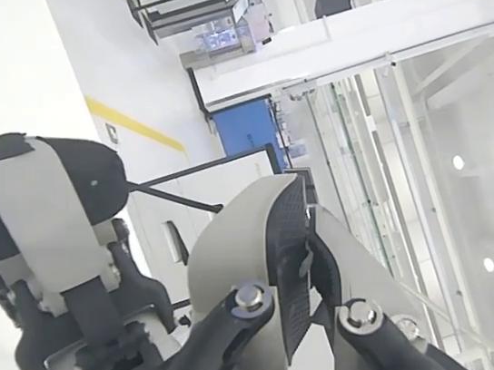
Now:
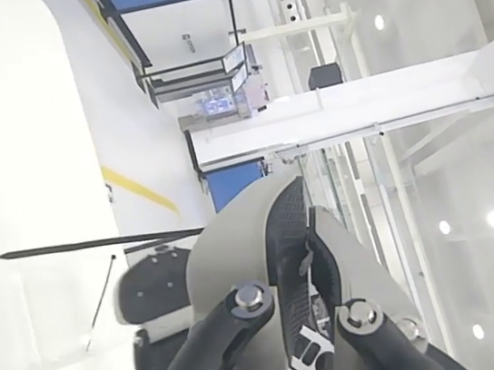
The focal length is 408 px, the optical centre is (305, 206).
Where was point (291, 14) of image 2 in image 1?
out of view
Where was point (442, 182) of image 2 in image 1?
[457, 116]
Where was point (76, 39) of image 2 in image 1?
out of view
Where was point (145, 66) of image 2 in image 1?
out of view
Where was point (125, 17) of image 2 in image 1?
out of view
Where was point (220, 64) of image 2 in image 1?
out of view
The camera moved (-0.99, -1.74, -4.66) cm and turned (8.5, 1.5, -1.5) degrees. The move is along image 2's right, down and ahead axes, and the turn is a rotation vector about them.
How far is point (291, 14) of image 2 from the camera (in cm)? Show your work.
Same point in image 1: out of view, so can't triangulate
Estimated depth: about 512.7 cm
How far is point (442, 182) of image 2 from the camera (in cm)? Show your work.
Same point in image 1: (457, 116)
Lens distortion: small
Corrected for the turn = (457, 116) rotated by (-8.5, -1.5, 1.5) degrees = (443, 182)
Parallax in x = 443 - 442 = 1 px, too small to triangulate
Estimated depth: about 486.5 cm
